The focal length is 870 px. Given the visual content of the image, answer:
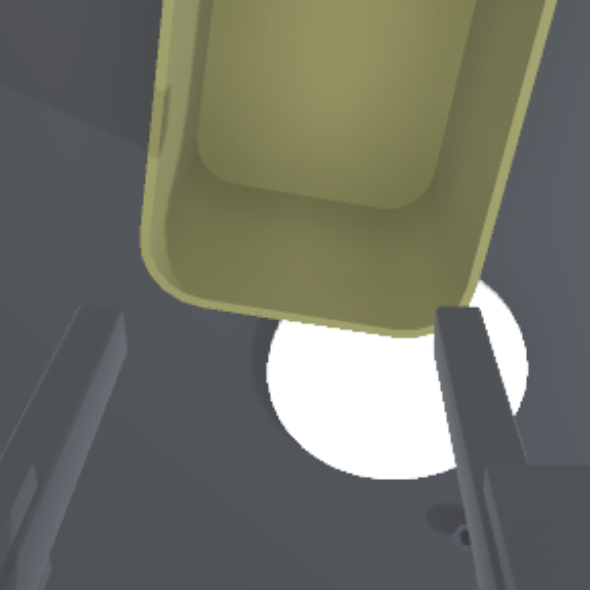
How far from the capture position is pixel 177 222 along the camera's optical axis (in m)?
0.235

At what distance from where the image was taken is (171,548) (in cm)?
36.1

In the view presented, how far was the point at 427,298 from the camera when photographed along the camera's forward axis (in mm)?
227

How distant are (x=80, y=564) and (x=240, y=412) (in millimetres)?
101

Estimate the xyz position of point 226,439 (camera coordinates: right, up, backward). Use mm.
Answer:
(-26, -54, -334)

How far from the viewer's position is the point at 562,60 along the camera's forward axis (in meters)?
0.259

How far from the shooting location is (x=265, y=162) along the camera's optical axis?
27.6 centimetres

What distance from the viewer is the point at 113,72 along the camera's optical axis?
0.267 m

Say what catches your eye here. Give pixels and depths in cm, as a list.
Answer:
- bin [341, 72]: 26.1 cm
- coaster [380, 392]: 31.6 cm

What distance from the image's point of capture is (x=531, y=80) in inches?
7.24

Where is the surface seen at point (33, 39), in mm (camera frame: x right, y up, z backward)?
(-80, 78, -263)

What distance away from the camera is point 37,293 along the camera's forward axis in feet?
1.006
